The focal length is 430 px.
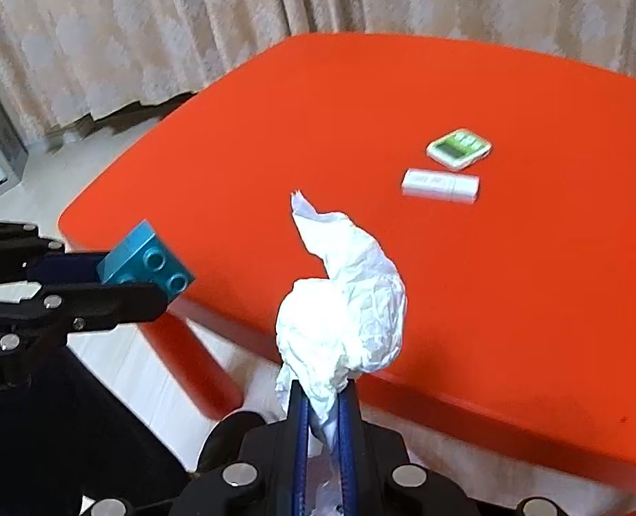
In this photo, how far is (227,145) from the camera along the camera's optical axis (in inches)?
16.85

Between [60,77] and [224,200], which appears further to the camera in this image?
[60,77]

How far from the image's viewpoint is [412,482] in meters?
0.071

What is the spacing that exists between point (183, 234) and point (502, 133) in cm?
30.0

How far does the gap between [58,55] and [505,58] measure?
1692 millimetres

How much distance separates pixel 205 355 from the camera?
25.15 inches

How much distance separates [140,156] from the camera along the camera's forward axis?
45.7 centimetres

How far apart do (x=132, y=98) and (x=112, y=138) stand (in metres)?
0.293

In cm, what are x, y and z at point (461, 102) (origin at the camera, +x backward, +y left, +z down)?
(-41.2, -15.1, -16.6)

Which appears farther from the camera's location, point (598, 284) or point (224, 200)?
point (224, 200)

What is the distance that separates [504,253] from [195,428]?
0.656 m

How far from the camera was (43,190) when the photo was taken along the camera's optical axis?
5.217 ft

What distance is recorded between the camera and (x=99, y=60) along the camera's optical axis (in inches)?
53.98

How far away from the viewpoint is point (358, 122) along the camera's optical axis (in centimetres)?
41.1

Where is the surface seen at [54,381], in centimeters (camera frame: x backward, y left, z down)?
(-31.3, 23.4, 10.5)

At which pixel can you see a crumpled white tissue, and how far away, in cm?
[343,319], 11.6 cm

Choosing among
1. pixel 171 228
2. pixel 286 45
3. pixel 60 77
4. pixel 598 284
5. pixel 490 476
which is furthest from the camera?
pixel 60 77

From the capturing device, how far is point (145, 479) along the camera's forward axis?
41.1cm
